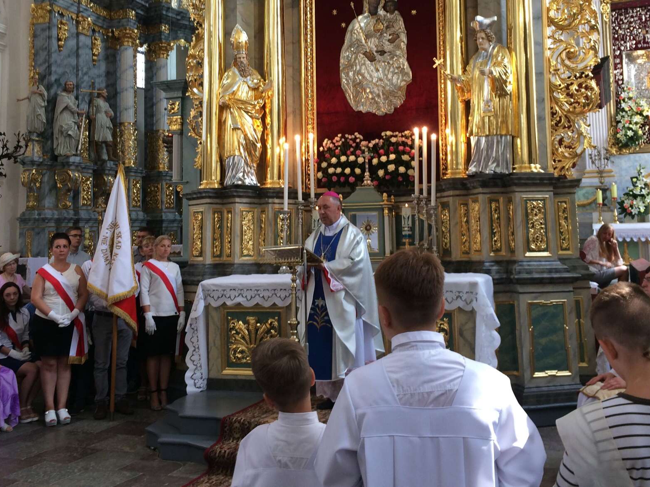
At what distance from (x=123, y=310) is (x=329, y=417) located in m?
4.95

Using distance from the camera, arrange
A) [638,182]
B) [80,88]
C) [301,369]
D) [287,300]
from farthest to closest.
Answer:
[80,88] → [638,182] → [287,300] → [301,369]

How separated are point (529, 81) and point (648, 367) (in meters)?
5.42

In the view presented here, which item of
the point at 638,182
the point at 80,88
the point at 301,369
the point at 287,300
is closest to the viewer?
the point at 301,369

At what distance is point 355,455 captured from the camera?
181 centimetres

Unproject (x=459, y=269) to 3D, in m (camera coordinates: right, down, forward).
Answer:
(1.46, 0.28, 6.90)

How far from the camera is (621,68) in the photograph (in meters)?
15.2

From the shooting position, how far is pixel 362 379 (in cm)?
185

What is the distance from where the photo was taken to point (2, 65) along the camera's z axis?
15.6 m

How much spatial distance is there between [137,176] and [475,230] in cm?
1395

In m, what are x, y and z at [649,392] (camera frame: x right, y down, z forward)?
(0.92, 0.42, 1.80)

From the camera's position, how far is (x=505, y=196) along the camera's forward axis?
6.62 metres

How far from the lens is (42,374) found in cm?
641

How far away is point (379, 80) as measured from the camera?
7.76 metres

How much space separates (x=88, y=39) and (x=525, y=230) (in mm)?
14359

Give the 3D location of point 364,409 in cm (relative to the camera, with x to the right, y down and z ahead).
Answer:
(11, 47, 180)

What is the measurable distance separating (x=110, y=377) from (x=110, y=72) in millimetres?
13148

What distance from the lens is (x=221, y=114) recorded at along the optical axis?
7349mm

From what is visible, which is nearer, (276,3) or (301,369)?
(301,369)

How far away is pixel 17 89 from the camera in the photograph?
619 inches

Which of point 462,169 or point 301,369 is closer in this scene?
point 301,369

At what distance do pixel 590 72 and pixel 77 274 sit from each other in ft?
19.3

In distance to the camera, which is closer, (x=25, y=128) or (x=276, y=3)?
(x=276, y=3)
